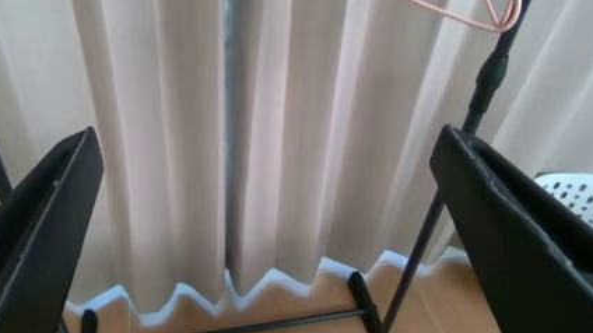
Prompt: farther from camera: the spot at 294,314 or the spot at 402,84?
Response: The spot at 294,314.

Prompt: farther from camera: the spot at 165,179 or the spot at 245,45?
Response: The spot at 165,179.

Prompt: farther from camera: the spot at 586,7 or the spot at 417,279?
Response: The spot at 417,279.

